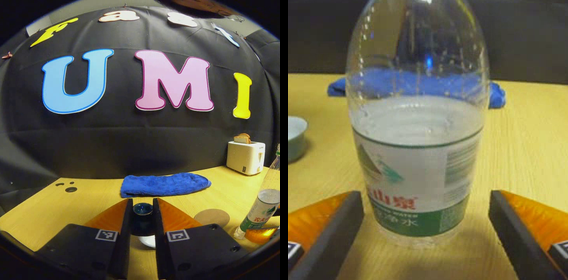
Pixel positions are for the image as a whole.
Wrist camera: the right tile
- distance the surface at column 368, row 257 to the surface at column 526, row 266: 0.117 metres
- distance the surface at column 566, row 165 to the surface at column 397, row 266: 0.232 metres
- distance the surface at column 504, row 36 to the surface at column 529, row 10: 0.093 metres
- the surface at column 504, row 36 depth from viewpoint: 0.469 metres
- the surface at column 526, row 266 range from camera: 0.081 metres
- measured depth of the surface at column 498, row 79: 0.559 metres
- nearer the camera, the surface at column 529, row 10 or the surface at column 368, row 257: The surface at column 368, row 257
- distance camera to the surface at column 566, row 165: 0.261 metres
